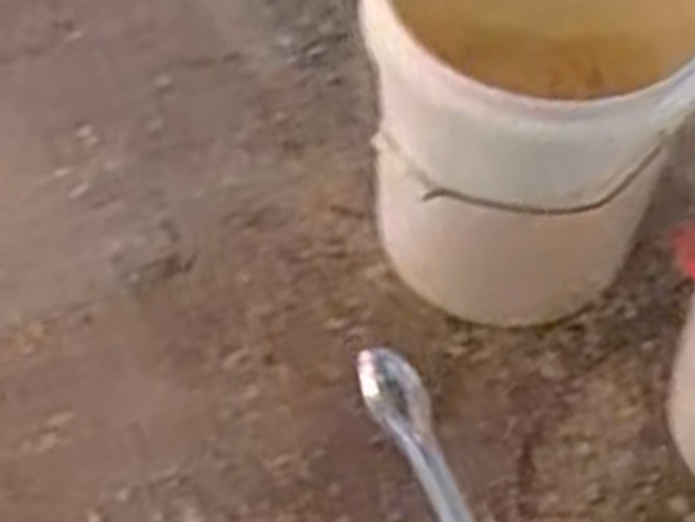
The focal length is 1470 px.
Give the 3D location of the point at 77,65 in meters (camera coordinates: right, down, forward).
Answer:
(-0.281, -0.203, 1.573)

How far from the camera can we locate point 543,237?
134.7 cm

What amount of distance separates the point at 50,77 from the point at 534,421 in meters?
0.626

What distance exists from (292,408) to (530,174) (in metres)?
0.349

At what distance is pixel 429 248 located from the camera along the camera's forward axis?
53.99 inches

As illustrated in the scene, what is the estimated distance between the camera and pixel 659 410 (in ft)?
4.454

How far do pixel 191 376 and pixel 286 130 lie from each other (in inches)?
10.99

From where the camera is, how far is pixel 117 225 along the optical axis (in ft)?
4.937

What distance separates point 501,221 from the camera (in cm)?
133.6

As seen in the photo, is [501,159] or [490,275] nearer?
[501,159]

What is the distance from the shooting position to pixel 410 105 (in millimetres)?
1246

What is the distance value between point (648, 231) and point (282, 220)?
38.1 centimetres

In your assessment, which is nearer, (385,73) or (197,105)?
(385,73)

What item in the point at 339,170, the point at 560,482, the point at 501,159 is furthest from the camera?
the point at 339,170

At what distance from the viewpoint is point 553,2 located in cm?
135.5

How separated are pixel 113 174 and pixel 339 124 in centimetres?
23.6

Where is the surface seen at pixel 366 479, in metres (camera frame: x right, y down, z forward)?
(0.018, 0.202, 1.357)

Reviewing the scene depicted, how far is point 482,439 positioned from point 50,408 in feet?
1.354

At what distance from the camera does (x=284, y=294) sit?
4.772 feet

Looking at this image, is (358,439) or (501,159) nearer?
(501,159)

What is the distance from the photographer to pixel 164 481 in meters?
1.393

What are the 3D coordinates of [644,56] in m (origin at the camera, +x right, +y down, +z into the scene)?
(0.284, -0.196, 1.402)

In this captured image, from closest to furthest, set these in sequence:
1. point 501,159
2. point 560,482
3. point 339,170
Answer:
point 501,159 < point 560,482 < point 339,170
